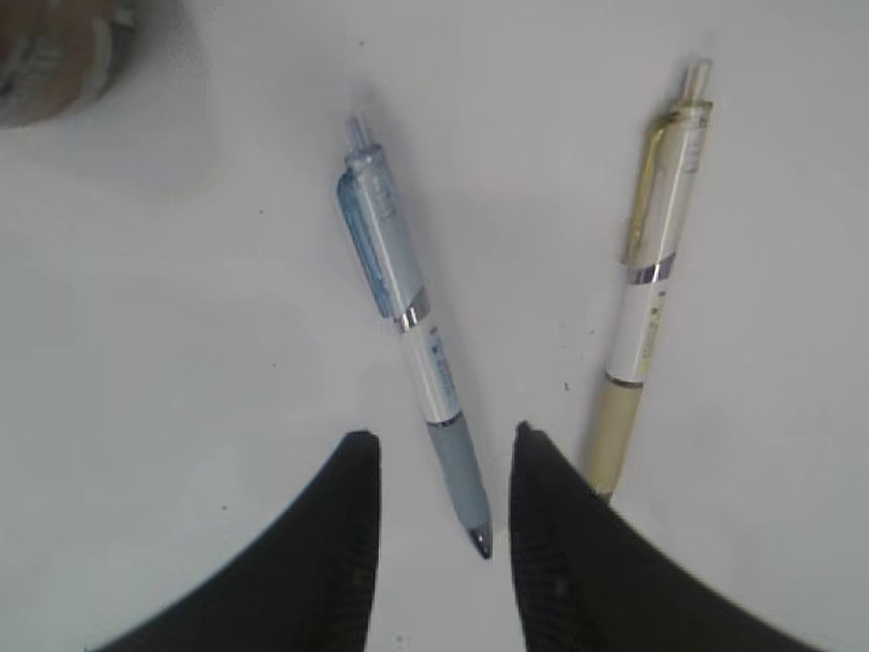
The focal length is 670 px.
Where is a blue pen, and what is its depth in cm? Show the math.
Pixel: (409, 328)
Edges: (349, 142), (487, 557)
Size in pixels = √((487 − 349)² + (557 − 142)²) = 437 px
True size ≈ 14.1 cm
Distance = focal length × true size ÷ size in pixels = 670 × 14.1 ÷ 437 = 21.6 cm
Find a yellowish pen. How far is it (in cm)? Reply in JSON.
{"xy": [651, 291], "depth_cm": 19.9}
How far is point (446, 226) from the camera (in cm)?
19.4
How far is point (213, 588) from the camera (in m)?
0.072
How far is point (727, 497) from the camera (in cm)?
23.5
